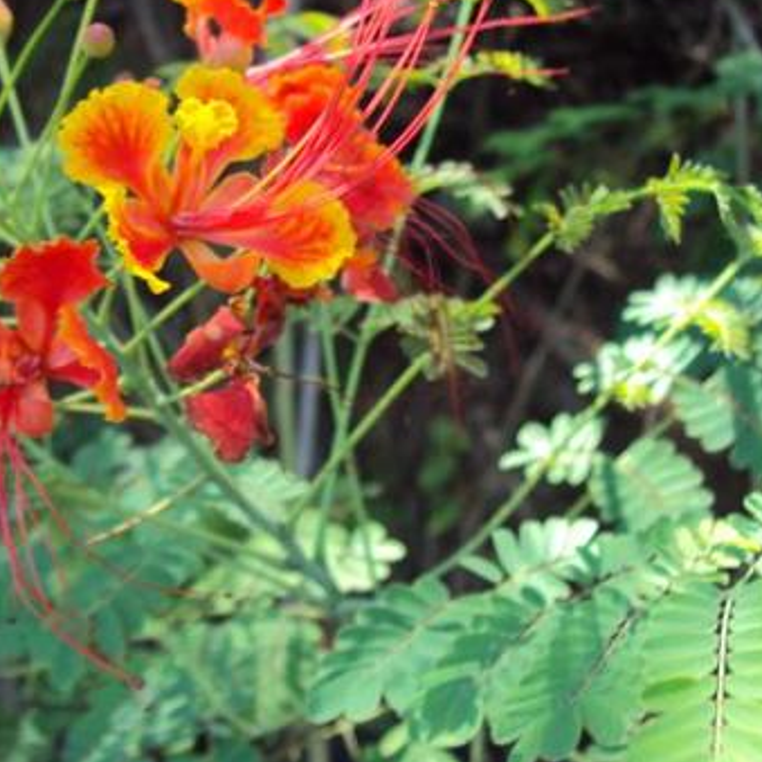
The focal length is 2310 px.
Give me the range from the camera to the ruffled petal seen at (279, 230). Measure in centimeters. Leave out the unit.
39.6

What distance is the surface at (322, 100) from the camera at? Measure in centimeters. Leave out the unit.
41.4

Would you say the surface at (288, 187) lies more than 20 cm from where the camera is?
Yes

